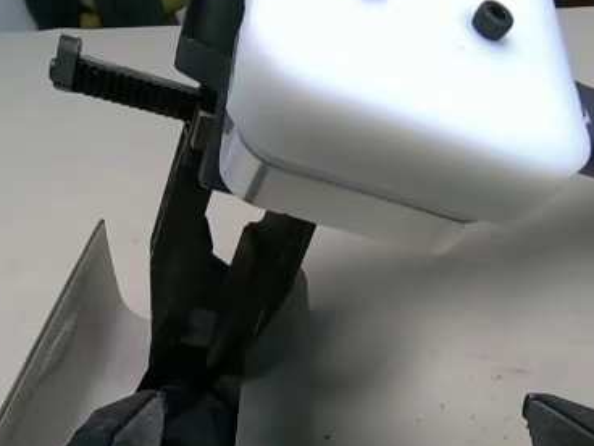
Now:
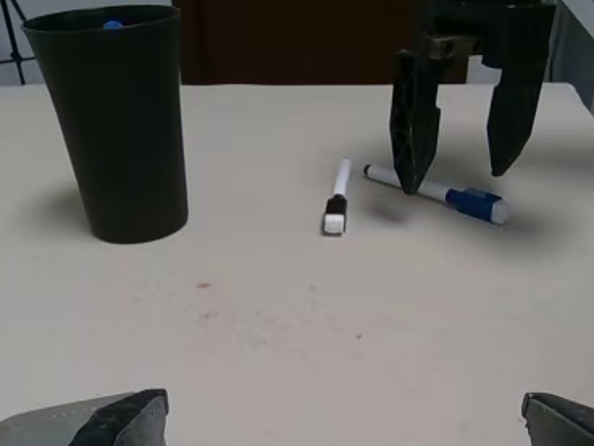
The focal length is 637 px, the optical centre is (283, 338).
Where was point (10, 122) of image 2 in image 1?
hidden
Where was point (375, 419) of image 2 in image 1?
[491, 299]
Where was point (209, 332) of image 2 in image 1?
hidden
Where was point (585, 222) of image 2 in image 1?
out of view
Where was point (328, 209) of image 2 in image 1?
hidden
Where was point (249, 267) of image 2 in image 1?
hidden
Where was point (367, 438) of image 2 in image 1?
[480, 312]
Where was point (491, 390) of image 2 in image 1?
out of view
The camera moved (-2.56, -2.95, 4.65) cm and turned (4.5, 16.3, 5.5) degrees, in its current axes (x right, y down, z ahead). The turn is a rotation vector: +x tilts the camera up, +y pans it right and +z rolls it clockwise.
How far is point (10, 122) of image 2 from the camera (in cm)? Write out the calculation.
Match in image 1: hidden, so can't triangulate
Depth ≈ 59.7 cm
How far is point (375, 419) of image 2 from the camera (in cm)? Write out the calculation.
Match in image 1: (491, 299)
Lens distortion: small
With the camera's turn undone = (491, 299) rotated by (-4.5, -16.3, -5.5) degrees = (301, 340)
Shift in y = 340 - 419 = -79 px
Pixels from centre = 340 - 338 = 2 px
Depth = (focal length · move down - pixels from centre · move ahead) / shift = (637 · (-2.95) - 2 · 4.65) / (-79) = (-1879.15 - 9.3) / (-79) = -1888.45 / (-79) = 23.9 cm
